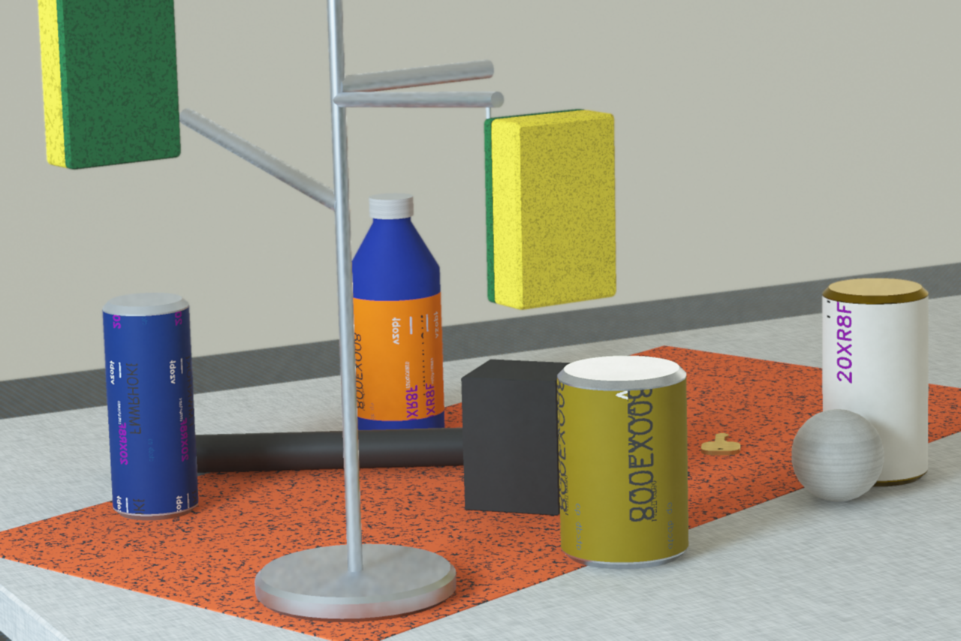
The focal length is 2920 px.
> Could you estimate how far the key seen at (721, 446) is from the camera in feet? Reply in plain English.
Roughly 6.3 ft from the viewpoint.
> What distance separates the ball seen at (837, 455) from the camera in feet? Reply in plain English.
Roughly 5.8 ft from the viewpoint.
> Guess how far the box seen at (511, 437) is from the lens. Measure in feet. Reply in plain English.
Estimated at 5.8 ft.
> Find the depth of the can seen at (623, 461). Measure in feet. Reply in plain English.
I'd estimate 5.4 ft.
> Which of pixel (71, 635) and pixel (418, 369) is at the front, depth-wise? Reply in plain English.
It looks like pixel (71, 635) is nearer.
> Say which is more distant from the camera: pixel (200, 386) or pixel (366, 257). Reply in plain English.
Pixel (200, 386) is the more distant one.
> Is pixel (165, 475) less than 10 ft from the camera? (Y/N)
Y.
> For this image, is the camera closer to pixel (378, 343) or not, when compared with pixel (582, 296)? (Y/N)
N.
